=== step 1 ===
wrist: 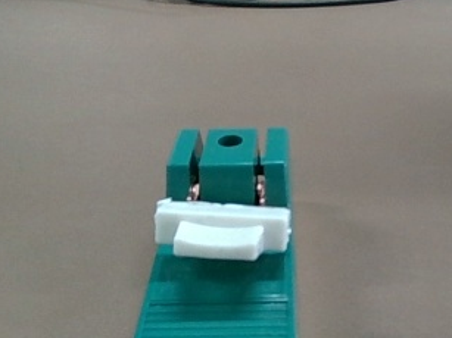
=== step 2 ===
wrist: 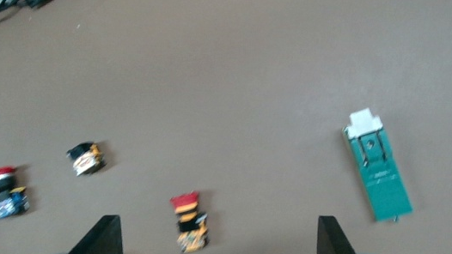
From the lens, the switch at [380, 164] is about 393 mm away.
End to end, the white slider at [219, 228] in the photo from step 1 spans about 39 mm.
